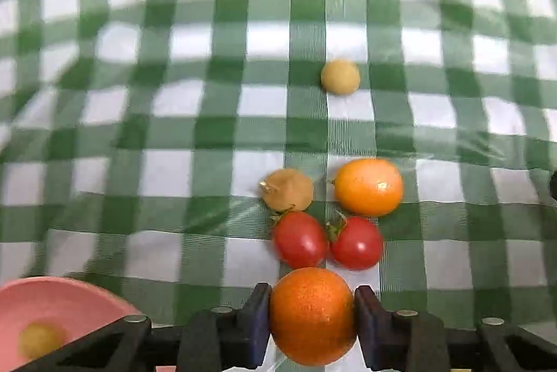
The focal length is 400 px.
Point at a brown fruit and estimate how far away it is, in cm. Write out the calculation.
Location: (288, 188)
Edges: (259, 195), (313, 186)
Size in pixels = sqrt((313 - 259)^2 + (195 - 186)^2) = 55 px
Real size: about 3.3 cm
Depth = focal length * real size / size in pixels = 400 * 3.3 / 55 = 24.0 cm
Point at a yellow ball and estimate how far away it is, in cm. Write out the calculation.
Location: (340, 77)
Edges: (320, 77), (360, 77)
Size in pixels = 360 - 320 = 40 px
Real size: about 2.8 cm
Depth = focal length * real size / size in pixels = 400 * 2.8 / 40 = 28.0 cm
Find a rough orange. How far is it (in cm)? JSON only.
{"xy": [313, 316], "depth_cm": 12.2}
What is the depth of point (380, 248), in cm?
21.8
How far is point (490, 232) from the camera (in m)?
0.242
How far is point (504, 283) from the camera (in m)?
0.228
